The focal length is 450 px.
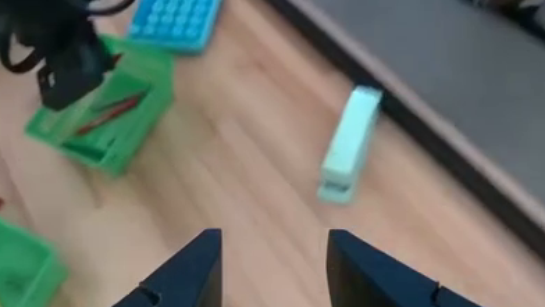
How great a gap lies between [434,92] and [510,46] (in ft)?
1.048

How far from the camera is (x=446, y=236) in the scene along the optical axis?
438mm

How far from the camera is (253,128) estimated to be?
0.515m

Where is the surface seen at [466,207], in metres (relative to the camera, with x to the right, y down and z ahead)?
(0.186, 0.053, 0.450)

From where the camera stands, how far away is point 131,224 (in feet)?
1.541

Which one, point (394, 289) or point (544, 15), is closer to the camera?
point (394, 289)

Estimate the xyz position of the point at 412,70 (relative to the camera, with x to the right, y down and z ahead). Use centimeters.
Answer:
(46.3, -27.8, 156.5)

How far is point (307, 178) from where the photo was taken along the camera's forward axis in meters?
0.479

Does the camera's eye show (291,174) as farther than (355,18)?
No

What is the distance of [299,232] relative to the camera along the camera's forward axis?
0.451m

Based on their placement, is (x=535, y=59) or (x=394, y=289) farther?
(x=535, y=59)

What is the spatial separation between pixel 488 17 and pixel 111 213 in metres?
1.584

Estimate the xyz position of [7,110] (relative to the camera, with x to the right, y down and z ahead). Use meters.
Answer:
(-0.346, -0.057, 0.561)

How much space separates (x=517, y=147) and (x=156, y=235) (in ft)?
4.139

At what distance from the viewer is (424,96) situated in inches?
59.30

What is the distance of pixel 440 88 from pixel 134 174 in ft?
4.123

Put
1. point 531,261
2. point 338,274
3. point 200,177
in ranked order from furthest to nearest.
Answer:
point 200,177 → point 531,261 → point 338,274

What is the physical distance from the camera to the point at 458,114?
1467 mm

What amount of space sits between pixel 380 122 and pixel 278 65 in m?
0.141

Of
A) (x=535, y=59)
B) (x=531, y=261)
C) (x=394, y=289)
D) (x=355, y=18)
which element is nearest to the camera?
(x=394, y=289)

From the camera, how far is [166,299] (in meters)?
0.068

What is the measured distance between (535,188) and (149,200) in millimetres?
1217

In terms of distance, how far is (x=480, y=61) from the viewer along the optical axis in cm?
155.8
